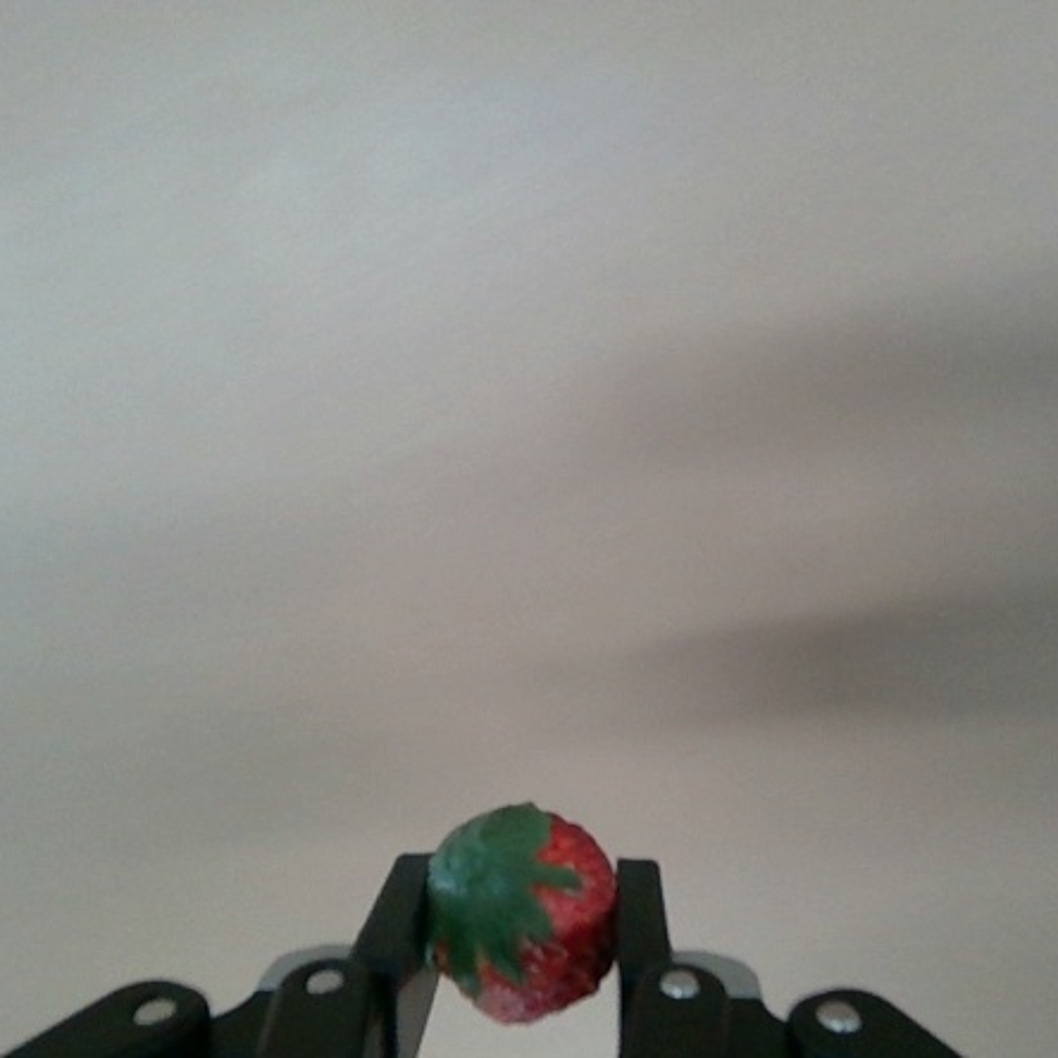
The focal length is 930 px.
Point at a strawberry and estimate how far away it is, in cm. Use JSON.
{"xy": [520, 880], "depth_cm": 13.7}
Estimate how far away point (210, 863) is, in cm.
31.8
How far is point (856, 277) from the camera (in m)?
0.231
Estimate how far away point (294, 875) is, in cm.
31.5
